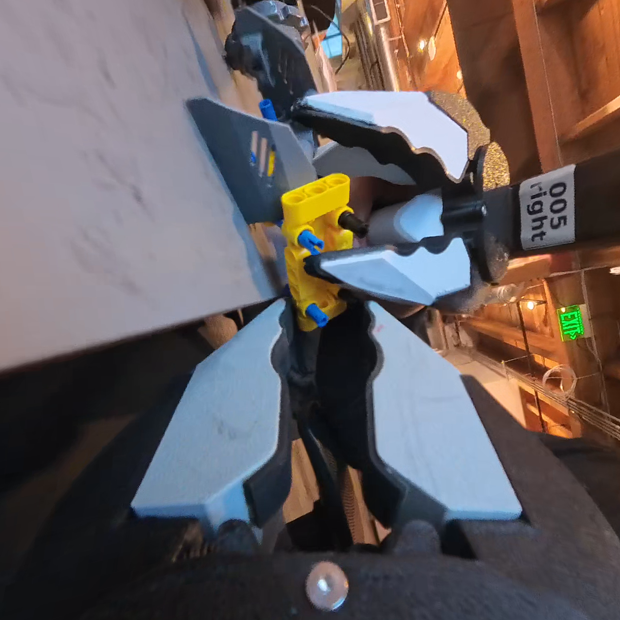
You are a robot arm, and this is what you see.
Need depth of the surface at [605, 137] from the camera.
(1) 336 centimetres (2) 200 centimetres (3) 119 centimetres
(1) 336 centimetres
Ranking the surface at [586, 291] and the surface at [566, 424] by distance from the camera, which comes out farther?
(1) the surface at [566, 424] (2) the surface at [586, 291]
(1) the surface at [566, 424]
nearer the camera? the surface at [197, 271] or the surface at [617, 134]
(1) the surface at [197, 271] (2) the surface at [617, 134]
(1) the surface at [197, 271]
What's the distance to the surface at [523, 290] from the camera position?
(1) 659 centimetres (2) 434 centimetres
(2) 434 centimetres
